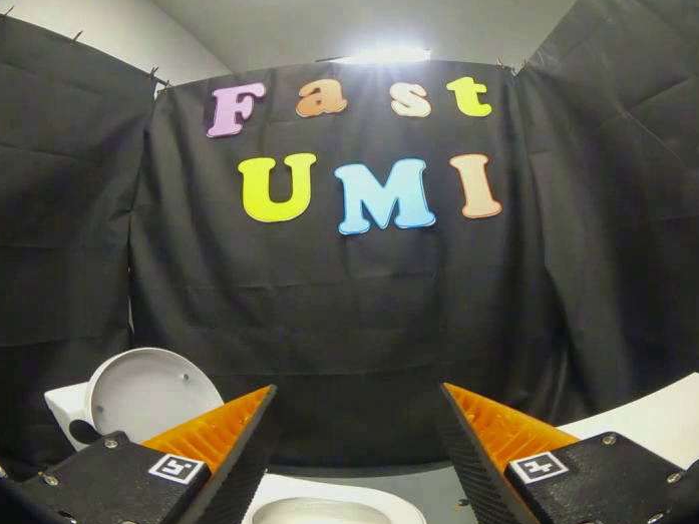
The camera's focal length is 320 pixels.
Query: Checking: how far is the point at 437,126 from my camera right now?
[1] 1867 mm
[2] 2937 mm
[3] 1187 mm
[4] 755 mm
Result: 3
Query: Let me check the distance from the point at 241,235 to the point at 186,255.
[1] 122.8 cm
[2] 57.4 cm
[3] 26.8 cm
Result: 3
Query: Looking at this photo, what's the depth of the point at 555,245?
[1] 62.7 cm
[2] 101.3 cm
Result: 2
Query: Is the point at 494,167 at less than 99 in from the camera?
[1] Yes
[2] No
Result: 1
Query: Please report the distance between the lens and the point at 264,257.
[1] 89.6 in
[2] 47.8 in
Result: 2
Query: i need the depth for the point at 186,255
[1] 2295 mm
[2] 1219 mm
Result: 2
